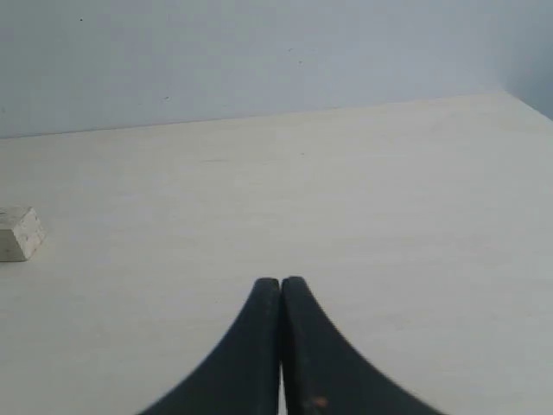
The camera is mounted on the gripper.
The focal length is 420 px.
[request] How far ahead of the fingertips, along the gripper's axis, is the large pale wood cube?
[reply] 279 millimetres.
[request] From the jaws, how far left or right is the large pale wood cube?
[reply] Left by 244 millimetres.
